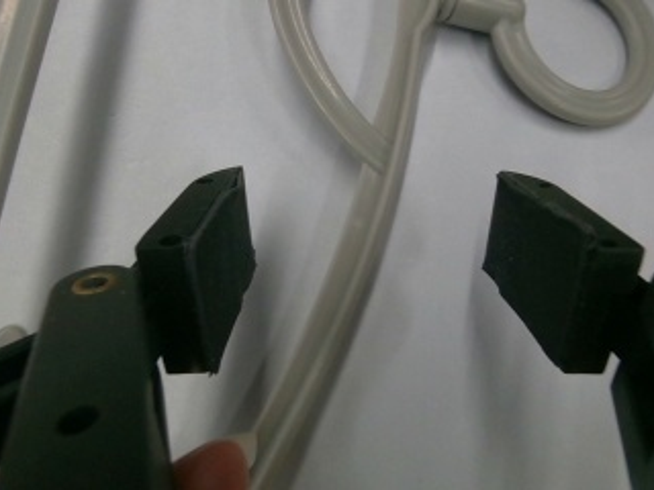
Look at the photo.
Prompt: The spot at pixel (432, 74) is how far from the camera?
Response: around 14.3 cm

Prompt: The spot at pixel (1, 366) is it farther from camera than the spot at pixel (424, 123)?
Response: no

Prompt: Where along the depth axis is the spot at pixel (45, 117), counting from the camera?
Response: around 12.8 cm

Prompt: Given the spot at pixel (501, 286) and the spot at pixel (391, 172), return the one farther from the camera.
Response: the spot at pixel (391, 172)

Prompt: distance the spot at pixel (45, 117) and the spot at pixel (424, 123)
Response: around 11.1 cm

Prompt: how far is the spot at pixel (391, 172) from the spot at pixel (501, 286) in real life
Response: around 4.9 cm

